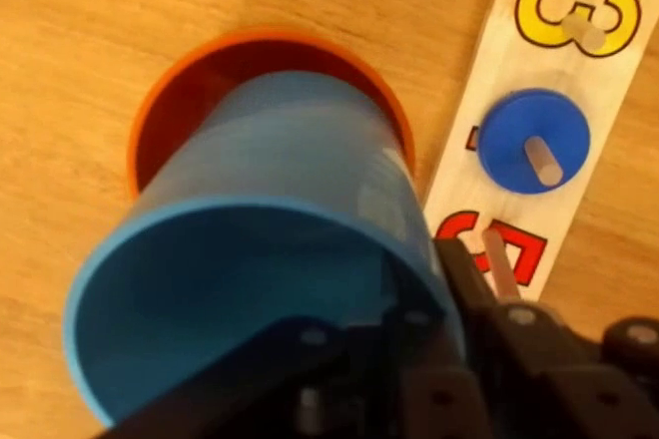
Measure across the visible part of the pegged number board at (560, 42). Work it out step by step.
Actual size ≈ 5.6 cm
Edge pixels: (488, 12), (635, 74)
Size in the image = √((635 - 488)² + (74 - 12)²) = 160 px
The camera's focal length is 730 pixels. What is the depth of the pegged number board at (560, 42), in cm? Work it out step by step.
Distance from the camera = focal length × actual size / size in the image = 730 × 5.6 / 160 = 25.5 cm
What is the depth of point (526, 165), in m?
0.26
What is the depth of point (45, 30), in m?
0.28
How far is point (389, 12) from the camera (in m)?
0.27
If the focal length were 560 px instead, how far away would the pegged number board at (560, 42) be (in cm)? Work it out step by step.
Distance from the camera = focal length × actual size / size in the image = 560 × 5.6 / 160 = 19.6 cm
